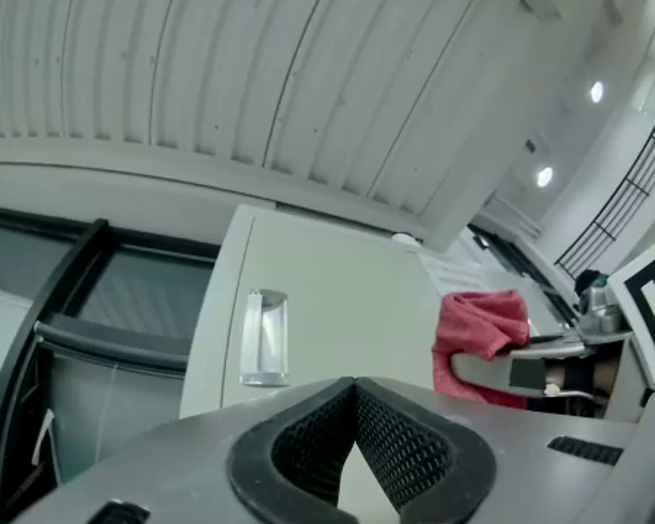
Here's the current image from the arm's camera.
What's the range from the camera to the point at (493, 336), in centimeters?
The depth is 11.6 cm.
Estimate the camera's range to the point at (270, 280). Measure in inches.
Looks like 10.2 in.
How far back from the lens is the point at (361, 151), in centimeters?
Around 128.2 cm.
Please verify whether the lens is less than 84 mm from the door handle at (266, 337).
no
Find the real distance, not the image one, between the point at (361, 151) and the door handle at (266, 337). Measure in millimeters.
Best guess: 1345 mm.
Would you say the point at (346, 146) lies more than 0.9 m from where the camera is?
yes
